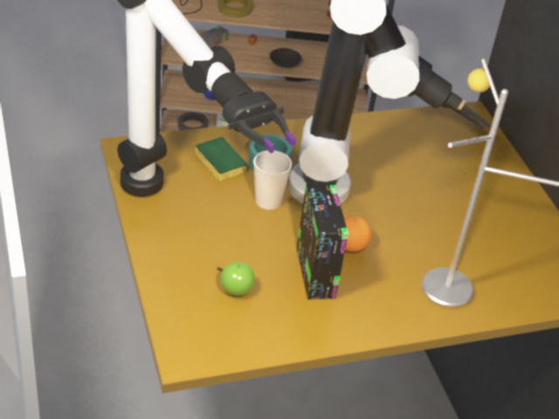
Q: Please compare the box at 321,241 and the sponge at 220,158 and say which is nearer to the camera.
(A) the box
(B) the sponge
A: A
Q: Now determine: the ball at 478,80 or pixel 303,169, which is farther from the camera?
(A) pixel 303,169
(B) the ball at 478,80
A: A
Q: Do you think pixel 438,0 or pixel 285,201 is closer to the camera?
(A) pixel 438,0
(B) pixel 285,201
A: B
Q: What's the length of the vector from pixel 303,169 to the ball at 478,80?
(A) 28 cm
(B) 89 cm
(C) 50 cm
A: C
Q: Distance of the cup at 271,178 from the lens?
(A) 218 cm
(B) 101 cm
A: A
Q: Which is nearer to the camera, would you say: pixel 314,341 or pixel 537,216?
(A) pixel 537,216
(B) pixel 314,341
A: B
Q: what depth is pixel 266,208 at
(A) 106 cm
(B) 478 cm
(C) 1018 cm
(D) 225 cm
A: D
